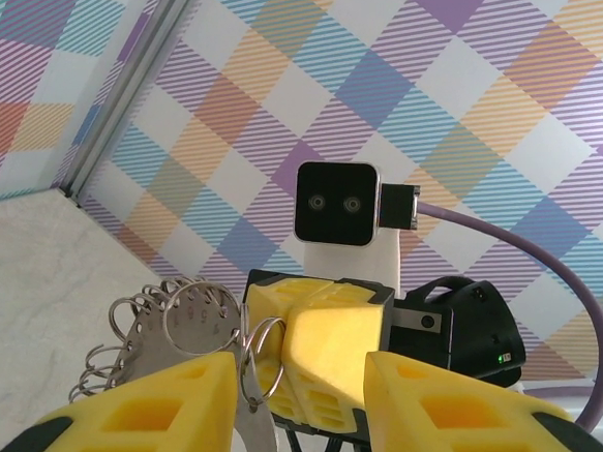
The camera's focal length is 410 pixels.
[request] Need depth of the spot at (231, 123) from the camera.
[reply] Estimated at 69.8 cm.
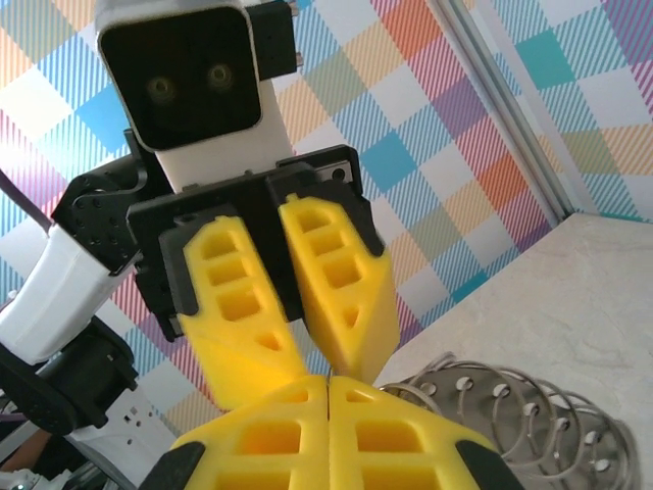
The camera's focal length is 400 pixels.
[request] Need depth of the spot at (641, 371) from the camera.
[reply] Estimated at 45.2 cm.
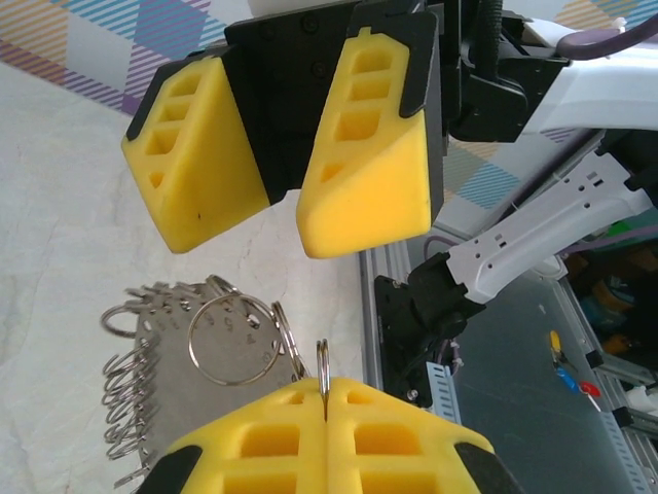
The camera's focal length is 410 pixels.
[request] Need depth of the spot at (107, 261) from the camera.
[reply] Estimated at 44.1 cm.
